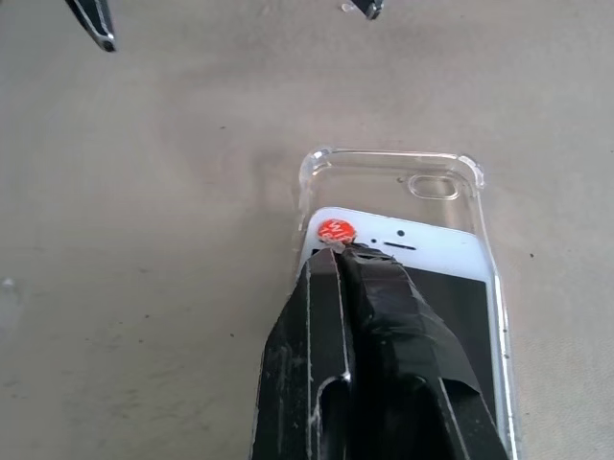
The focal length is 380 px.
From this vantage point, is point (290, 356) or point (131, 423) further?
point (131, 423)

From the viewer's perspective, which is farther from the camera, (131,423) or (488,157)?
(488,157)

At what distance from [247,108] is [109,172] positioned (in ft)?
0.18

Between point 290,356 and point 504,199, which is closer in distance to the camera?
point 290,356

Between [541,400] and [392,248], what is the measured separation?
0.174 feet

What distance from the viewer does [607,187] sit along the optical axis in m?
0.12

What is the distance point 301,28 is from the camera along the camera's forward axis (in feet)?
0.55

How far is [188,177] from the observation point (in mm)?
132

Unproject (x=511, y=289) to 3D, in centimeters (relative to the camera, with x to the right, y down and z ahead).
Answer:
(6.1, 1.8, 10.9)

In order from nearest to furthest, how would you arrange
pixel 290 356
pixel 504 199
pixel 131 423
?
pixel 290 356 < pixel 131 423 < pixel 504 199

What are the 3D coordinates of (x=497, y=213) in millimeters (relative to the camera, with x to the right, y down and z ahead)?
(63, -5, 121)

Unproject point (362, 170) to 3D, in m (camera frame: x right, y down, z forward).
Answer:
(0.021, -0.021, 0.133)

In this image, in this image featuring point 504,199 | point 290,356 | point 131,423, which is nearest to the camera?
point 290,356

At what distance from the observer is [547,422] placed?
9.2 cm

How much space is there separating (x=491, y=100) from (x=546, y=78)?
2.6 cm

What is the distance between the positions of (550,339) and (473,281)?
0.03 metres

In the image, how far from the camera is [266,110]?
145 millimetres

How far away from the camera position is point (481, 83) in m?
0.15

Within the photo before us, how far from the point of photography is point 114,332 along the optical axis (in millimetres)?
107

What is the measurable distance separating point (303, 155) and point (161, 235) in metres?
0.06

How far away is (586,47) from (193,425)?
19.9 cm

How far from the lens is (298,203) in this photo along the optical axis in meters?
0.13

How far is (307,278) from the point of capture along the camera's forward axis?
7.5 cm
